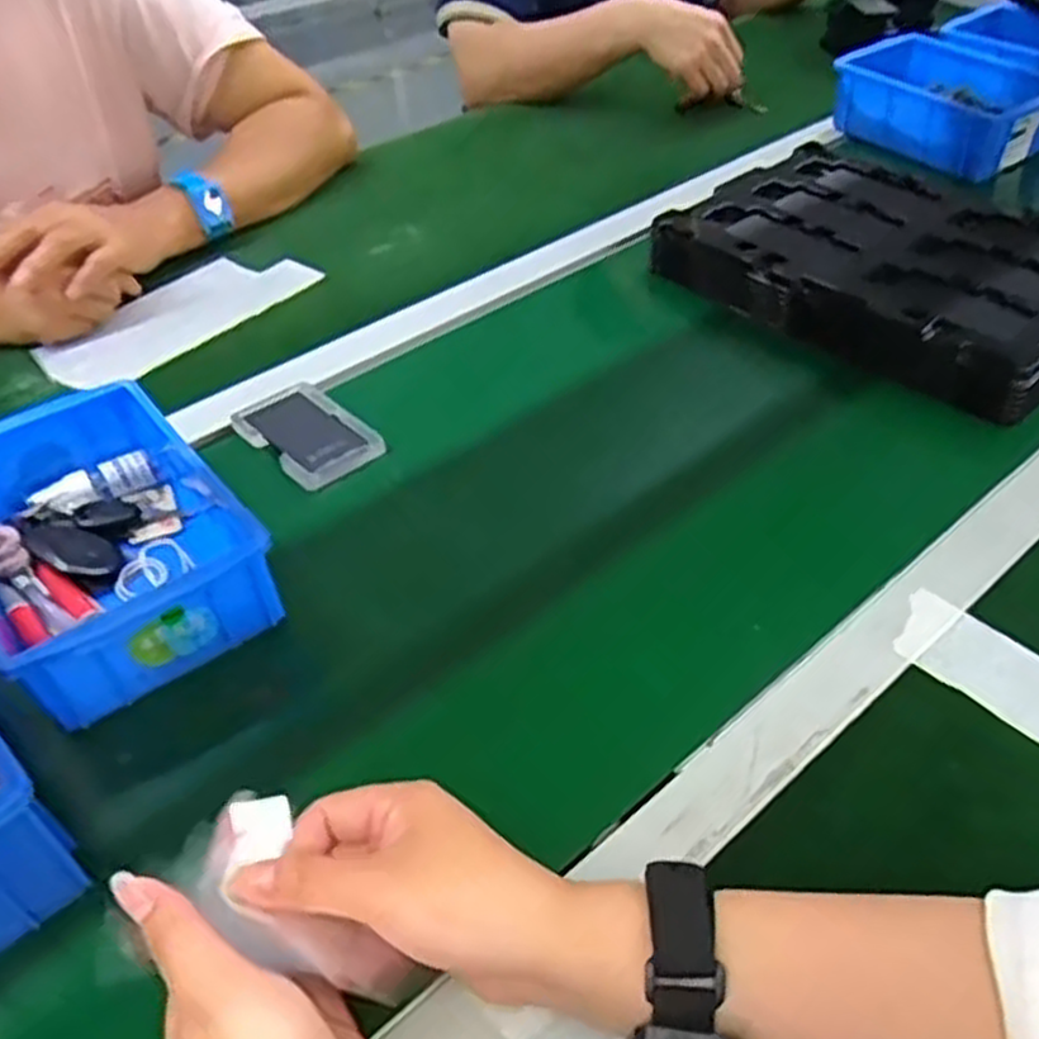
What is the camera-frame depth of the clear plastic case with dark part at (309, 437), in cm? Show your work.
Edge pixels: (232, 417), (386, 451)
Physical size parallel to the image plane: about 10.6 cm
Apparent size = sqrt((386 - 232)^2 + (451 - 417)^2) = 158 px
Focal length: about 930 px
Depth = focal length * physical size / apparent size = 930 * 10.6 / 158 = 62.4 cm
